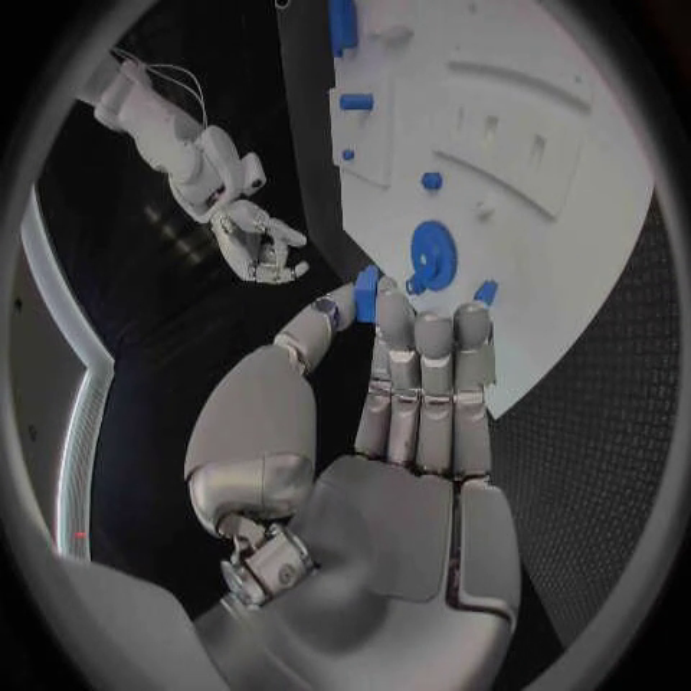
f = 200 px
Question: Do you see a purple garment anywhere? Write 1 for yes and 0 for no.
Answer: 0

